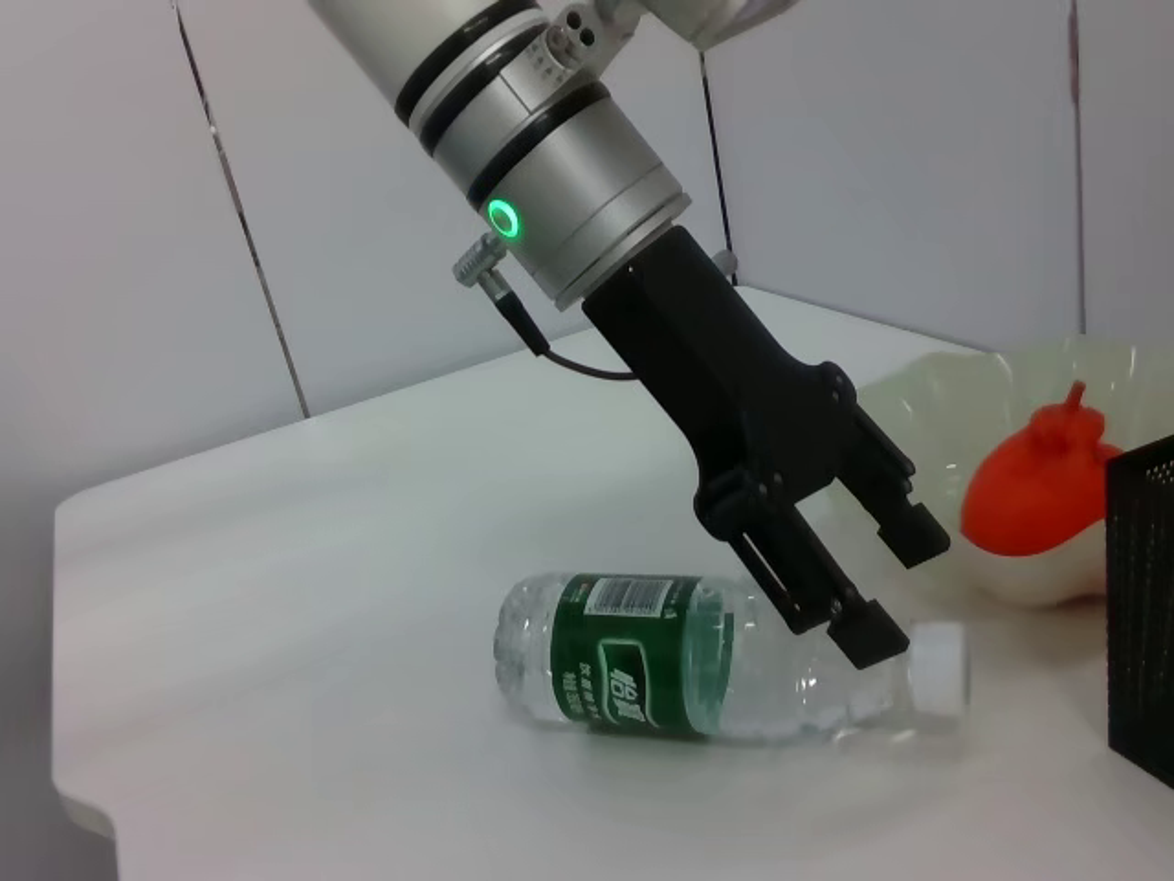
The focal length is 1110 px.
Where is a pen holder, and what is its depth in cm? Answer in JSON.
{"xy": [1147, 606], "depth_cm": 35.1}
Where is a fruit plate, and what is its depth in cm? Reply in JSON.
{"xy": [954, 395], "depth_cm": 59.8}
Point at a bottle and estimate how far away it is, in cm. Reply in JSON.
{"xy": [679, 661], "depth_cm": 41.2}
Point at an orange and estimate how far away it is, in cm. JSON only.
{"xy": [1037, 496], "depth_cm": 46.6}
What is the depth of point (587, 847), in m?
0.396
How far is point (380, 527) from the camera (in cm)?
68.1
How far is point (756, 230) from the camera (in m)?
0.971
